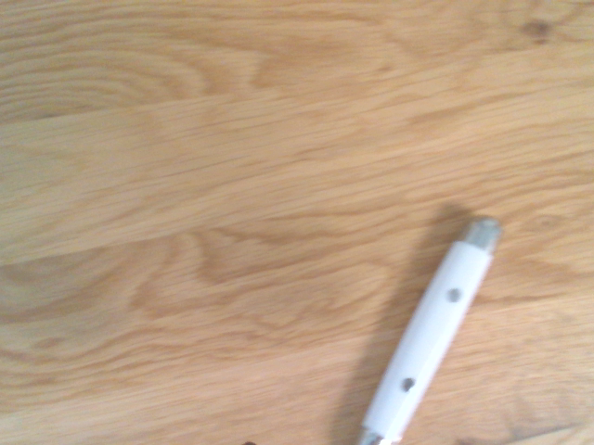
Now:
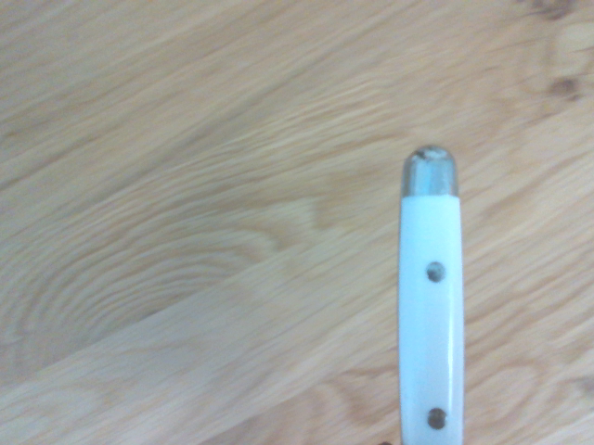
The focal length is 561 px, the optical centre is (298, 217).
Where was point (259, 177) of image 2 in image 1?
[225, 17]
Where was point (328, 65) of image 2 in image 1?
out of view
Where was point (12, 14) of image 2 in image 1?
out of view
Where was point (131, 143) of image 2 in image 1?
out of view
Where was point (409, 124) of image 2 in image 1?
[382, 14]
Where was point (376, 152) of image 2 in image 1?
[343, 30]
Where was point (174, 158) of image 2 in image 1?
out of view
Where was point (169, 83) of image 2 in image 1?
out of view
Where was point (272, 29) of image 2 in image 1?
out of view
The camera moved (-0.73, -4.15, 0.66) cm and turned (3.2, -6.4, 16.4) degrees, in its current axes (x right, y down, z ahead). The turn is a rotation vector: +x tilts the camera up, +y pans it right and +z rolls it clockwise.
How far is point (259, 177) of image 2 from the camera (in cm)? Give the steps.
Same point in image 1: (225, 17)
Lens distortion: small
With the camera's turn undone = (225, 17) rotated by (-3.2, 6.4, -16.4) degrees = (241, 73)
Shift in y = 73 - 177 = -104 px
Pixels from centre = 73 - 217 = -144 px
Depth = (focal length * move down - pixels from centre * move ahead) / shift = (561 * (-4.15) - (-144) * 0.66) / (-104) = (-2328.15 - (-95.04)) / (-104) = -2233.11 / (-104) = 21.5 cm
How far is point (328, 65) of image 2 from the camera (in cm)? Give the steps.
Same point in image 1: out of view, so can't triangulate
Estimated depth: about 22.2 cm
